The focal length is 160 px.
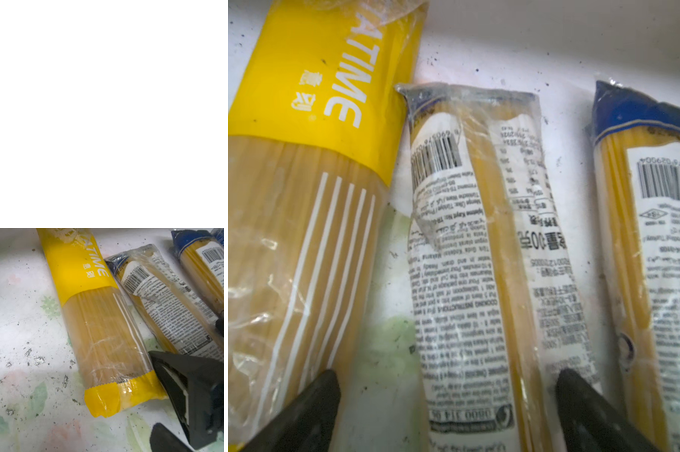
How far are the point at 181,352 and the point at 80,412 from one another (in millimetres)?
124

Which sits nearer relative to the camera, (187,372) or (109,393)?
(187,372)

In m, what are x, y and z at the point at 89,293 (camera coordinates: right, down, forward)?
(-0.027, -0.050, 0.188)

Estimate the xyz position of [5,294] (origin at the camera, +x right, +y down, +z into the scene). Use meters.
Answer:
(-0.139, -0.057, 0.190)

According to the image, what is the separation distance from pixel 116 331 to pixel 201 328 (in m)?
0.095

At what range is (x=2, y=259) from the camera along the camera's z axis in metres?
0.208

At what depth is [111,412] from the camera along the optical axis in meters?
0.147

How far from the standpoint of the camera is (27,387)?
15.7cm

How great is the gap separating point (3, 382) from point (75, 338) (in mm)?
89

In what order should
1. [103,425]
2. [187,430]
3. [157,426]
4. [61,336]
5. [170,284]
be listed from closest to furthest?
[157,426]
[187,430]
[103,425]
[61,336]
[170,284]

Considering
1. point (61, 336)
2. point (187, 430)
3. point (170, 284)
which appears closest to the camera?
point (187, 430)

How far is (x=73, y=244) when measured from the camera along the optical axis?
214 millimetres

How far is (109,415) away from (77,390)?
0.044 m

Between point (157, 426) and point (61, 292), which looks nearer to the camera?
point (157, 426)

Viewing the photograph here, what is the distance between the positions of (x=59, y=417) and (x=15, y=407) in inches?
1.80

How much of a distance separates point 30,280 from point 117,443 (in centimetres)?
21.3

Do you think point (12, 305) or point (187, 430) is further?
point (12, 305)

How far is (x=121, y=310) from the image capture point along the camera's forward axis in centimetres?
18.8

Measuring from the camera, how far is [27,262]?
0.719 feet

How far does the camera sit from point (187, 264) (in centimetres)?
26.8

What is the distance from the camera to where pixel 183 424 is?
147mm

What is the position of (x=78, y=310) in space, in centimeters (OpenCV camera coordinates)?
(-3.8, -3.1, 18.1)

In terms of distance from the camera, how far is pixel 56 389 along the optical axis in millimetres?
165
